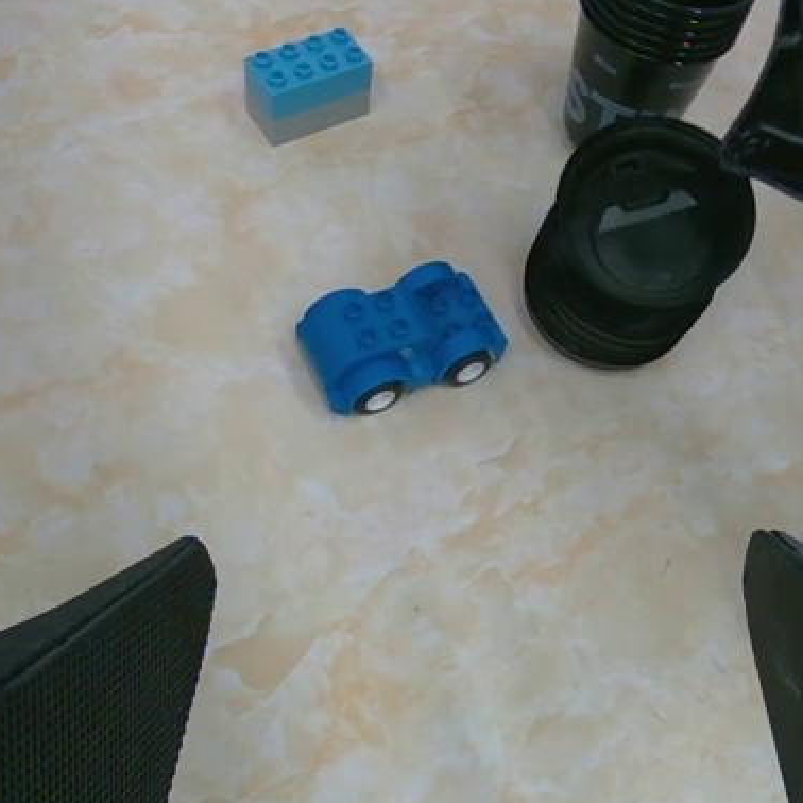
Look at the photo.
Does the black cup at (640,245) stretch wider than 0.2 metres? True or false? -> false
Figure out the length of the black cup at (640,245). -> About 0.123 metres, I think.
So how far away from us is the black cup at (640,245) in this picture? -> About 0.433 metres.
